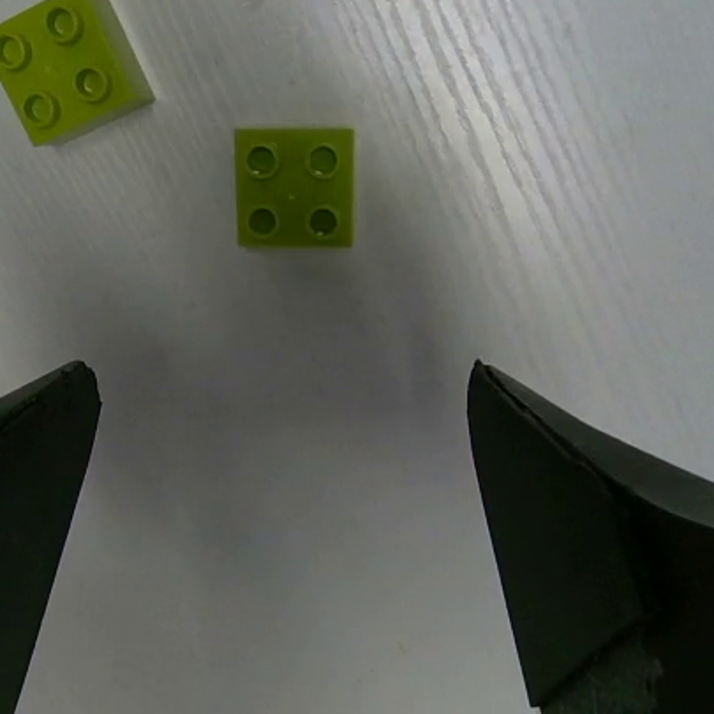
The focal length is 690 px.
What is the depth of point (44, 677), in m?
0.259
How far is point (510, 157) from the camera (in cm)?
19.6
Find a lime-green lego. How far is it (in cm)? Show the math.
Location: (60, 57)
Edges: (37, 5), (97, 125)
Size in the image = sqrt((97 - 37)**2 + (125 - 5)**2) = 134 px
True size ~ 3.3 cm
Distance from the camera = focal length * true size / size in the image = 690 * 3.3 / 134 = 17.0 cm
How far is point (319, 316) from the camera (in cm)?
21.3
